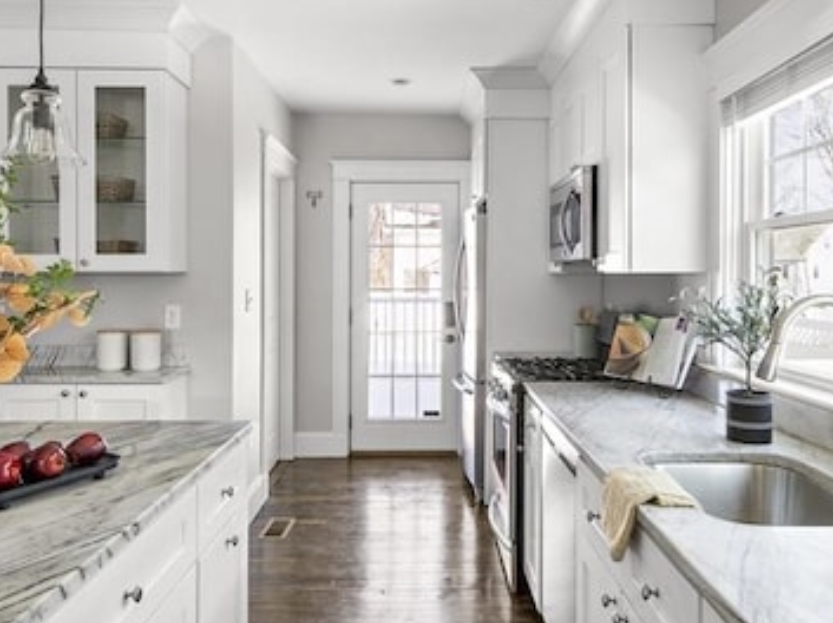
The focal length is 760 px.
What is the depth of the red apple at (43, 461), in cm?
153.7
